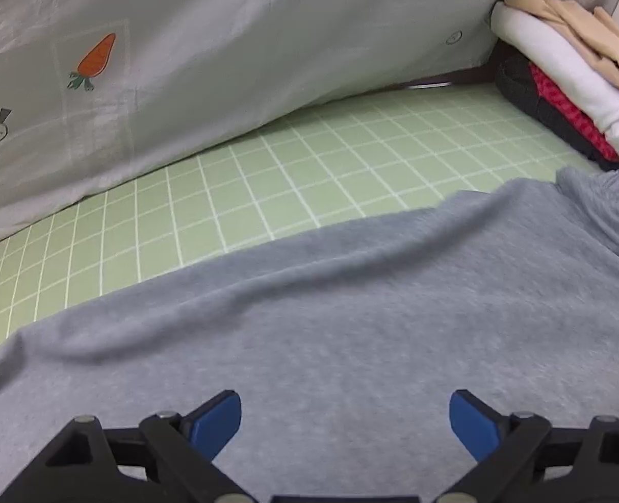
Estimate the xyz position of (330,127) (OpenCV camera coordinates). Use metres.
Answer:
(0.022, -0.148, 0.433)

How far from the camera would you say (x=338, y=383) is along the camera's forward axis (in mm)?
203

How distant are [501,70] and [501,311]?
405 mm

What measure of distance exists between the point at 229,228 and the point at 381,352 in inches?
6.71

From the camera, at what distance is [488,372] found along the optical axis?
0.634 feet

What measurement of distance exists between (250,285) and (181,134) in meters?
0.228

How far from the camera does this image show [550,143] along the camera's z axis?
0.397m

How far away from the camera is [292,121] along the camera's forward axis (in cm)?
45.1

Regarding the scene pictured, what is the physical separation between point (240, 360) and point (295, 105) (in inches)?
12.19

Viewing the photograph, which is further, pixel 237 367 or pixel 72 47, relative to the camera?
pixel 72 47

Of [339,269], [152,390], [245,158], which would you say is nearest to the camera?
[152,390]

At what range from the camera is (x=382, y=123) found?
433mm

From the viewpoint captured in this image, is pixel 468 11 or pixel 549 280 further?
pixel 468 11

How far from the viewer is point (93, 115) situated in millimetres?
336

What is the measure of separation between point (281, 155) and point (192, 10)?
0.601ft

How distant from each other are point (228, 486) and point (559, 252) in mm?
291

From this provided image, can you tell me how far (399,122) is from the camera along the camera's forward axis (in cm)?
43.3

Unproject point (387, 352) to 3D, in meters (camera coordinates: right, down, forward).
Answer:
(0.045, 0.058, 0.212)

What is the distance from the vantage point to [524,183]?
0.313m

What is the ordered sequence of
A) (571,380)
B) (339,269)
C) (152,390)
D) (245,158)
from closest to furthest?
1. (571,380)
2. (152,390)
3. (339,269)
4. (245,158)

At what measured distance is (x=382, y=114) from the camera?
0.451 metres

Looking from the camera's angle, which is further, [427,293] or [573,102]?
[573,102]

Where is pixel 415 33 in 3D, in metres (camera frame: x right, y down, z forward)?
(0.119, -0.270, 0.394)
